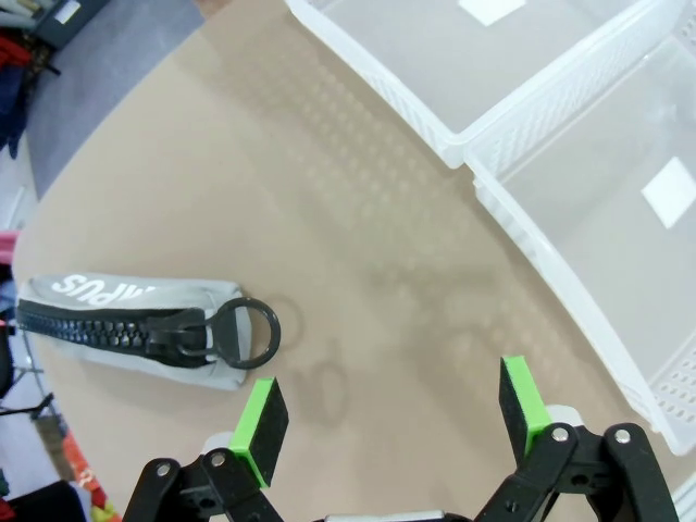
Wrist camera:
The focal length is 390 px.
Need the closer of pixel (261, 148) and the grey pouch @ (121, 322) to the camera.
The grey pouch @ (121, 322), I think.
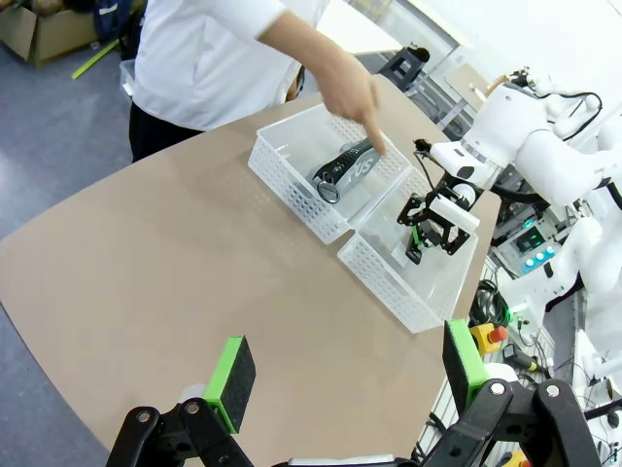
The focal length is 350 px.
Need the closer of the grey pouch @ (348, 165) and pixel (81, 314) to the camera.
Pixel (81, 314), I think.
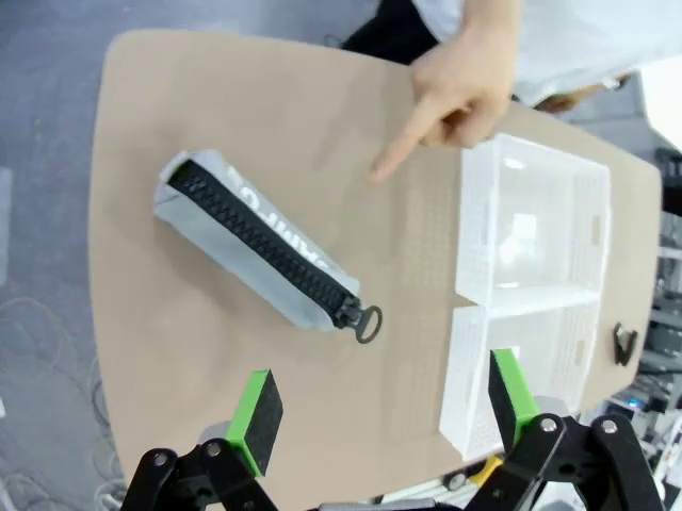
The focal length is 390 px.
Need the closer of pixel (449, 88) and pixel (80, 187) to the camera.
Pixel (449, 88), I think.
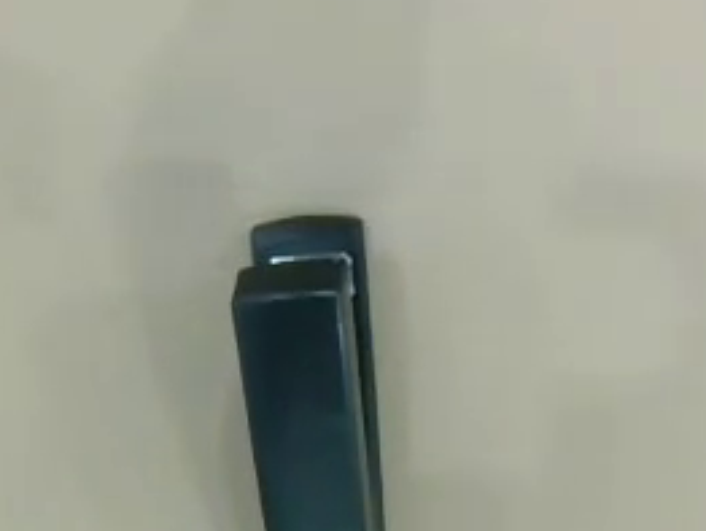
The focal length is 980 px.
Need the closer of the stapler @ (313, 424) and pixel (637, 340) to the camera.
The stapler @ (313, 424), I think.
